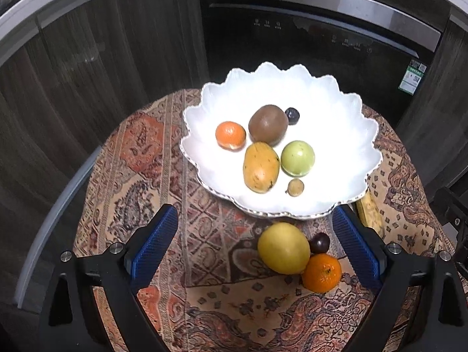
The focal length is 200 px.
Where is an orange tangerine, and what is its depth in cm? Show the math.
Pixel: (230, 135)
Endpoints: (215, 135), (246, 135)
Apparent size = 246 - 215 = 31 px
Physical size: about 4.5 cm
Distance from the camera = focal length * physical size / apparent size = 200 * 4.5 / 31 = 29.0 cm
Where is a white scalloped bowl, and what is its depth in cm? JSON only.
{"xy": [332, 123], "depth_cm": 33.6}
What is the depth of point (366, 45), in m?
0.354
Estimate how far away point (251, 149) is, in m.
0.284
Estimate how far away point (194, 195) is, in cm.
27.8
